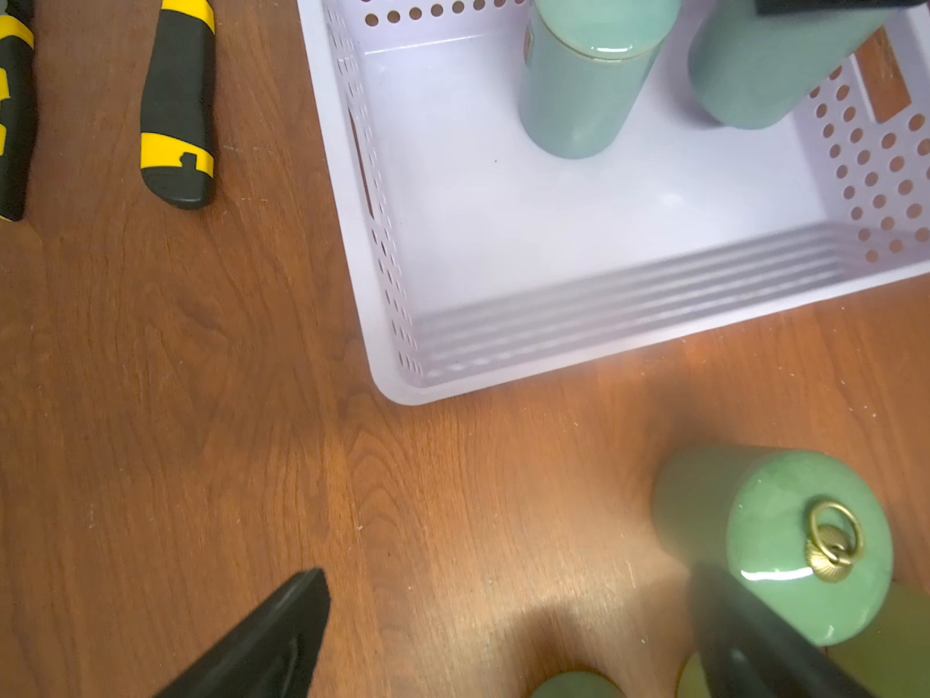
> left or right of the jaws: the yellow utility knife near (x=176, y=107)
left
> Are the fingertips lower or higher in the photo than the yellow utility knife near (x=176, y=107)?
lower
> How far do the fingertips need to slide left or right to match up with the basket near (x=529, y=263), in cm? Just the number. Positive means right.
1.2
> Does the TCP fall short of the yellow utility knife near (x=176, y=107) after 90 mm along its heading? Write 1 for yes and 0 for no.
1
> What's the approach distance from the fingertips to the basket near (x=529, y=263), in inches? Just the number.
8.1
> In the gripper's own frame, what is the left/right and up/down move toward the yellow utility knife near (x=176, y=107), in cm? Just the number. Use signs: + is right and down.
(-21.3, -10.8)
